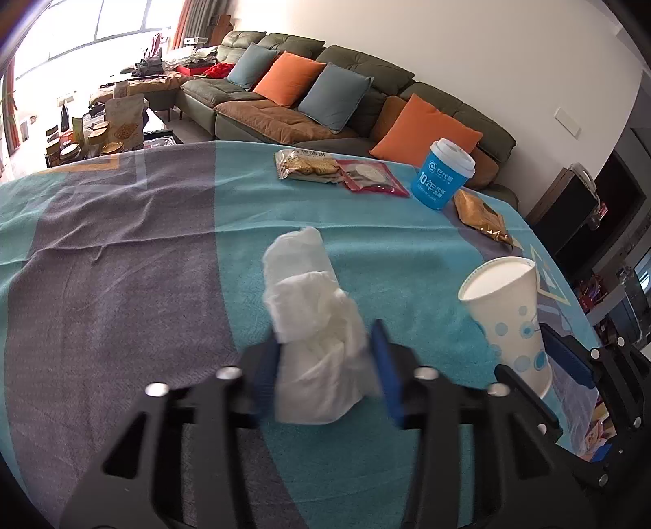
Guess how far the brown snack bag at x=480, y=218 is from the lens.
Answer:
roughly 29.0 centimetres
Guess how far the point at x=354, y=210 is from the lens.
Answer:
roughly 21.5 centimetres
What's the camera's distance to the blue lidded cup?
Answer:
roughly 24.4 centimetres
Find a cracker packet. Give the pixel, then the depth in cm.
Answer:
x=307, y=165, 22.2 centimetres
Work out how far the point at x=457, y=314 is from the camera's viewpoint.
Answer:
roughly 17.6 centimetres
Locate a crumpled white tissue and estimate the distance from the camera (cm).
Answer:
x=313, y=322, 10.2 centimetres
